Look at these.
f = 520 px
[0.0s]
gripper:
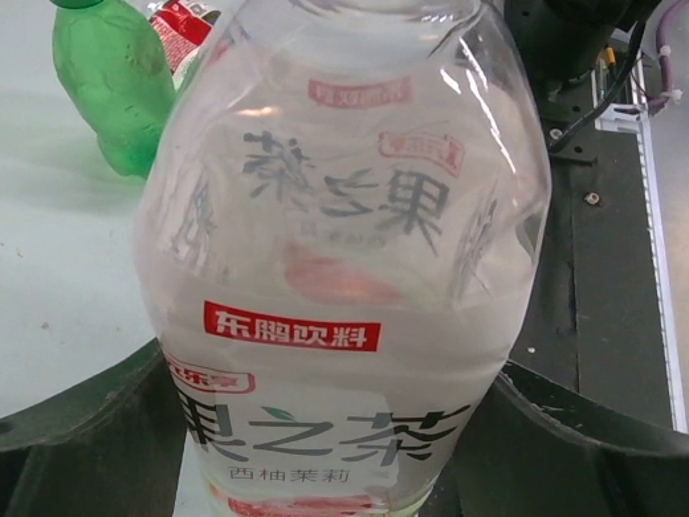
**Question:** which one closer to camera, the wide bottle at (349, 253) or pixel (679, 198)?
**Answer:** the wide bottle at (349, 253)

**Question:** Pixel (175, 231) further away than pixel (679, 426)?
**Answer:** no

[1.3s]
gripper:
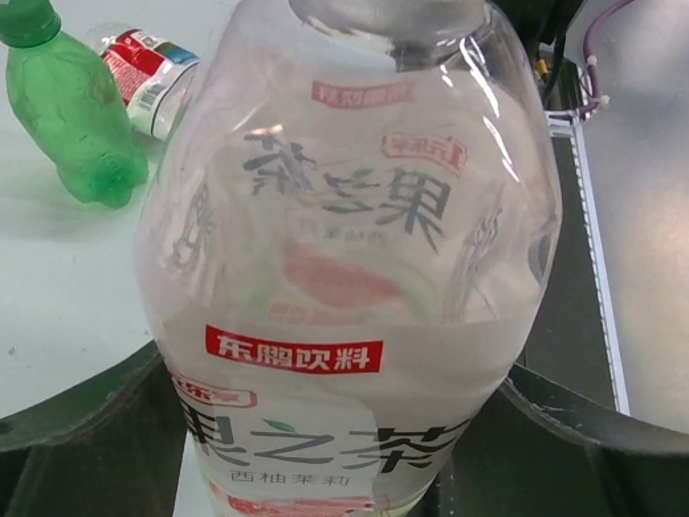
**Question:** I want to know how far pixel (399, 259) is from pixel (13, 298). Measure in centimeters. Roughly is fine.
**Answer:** about 36 cm

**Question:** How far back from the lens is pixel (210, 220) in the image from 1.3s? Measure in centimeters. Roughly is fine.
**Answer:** about 8 cm

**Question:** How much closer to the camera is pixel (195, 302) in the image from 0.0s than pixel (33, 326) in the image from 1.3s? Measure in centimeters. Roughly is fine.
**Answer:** 26 cm

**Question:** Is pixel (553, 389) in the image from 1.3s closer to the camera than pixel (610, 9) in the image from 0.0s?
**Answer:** yes

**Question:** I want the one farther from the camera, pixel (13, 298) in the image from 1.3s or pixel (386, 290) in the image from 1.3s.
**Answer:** pixel (13, 298) in the image from 1.3s

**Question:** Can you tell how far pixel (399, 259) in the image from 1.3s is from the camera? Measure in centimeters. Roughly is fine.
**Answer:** about 8 cm

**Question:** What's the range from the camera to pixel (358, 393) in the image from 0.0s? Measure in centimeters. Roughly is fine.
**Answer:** about 9 cm

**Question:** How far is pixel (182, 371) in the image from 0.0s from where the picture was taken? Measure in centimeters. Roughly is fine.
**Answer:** about 9 cm

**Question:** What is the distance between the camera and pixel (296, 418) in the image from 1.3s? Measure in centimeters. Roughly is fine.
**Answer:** about 9 cm

